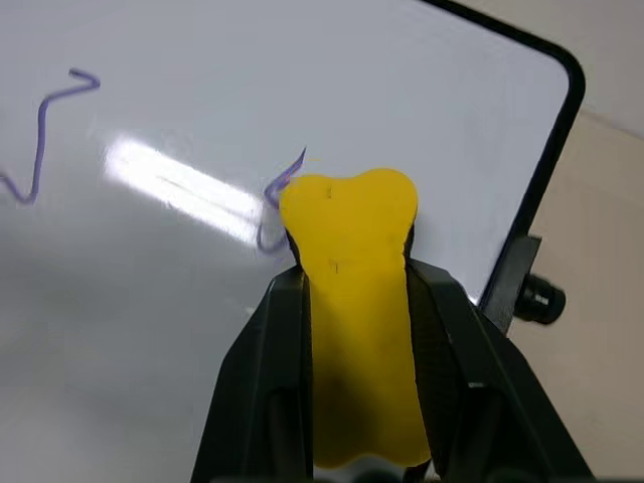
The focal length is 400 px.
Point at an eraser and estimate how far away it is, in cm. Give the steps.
Pixel: (356, 303)
Edge pixels: (348, 177), (361, 456)
Size in pixels = sqrt((361 - 348)^2 + (456 - 177)^2) = 279 px
Physical size ≈ 6.9 cm
Depth = focal length * physical size / size in pixels = 400 * 6.9 / 279 = 9.9 cm
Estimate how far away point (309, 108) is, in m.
0.131
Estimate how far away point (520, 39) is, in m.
0.133
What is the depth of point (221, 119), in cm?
13.1
